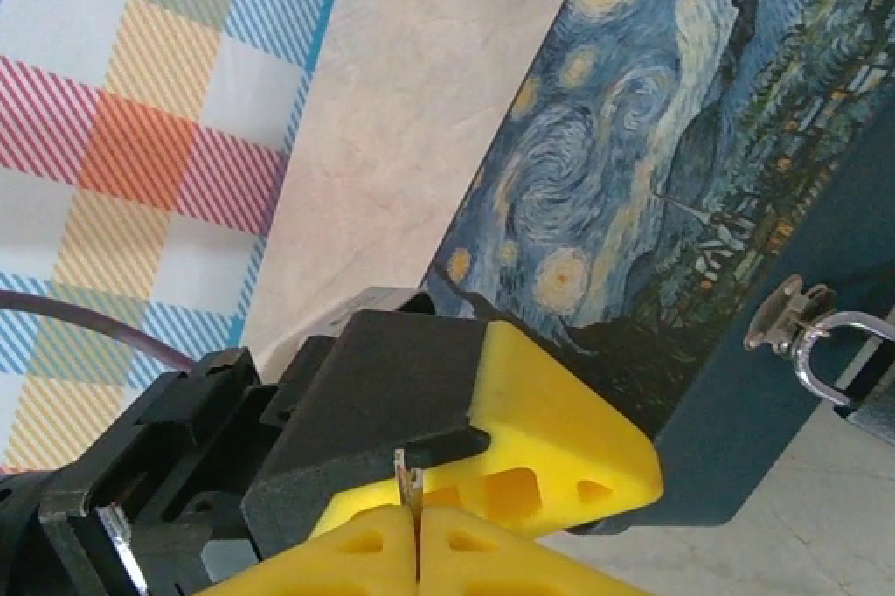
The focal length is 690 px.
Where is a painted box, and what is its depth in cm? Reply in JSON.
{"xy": [742, 112], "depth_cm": 18.5}
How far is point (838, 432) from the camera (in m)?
0.218
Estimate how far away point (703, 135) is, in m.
0.194
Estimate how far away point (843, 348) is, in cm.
20.3
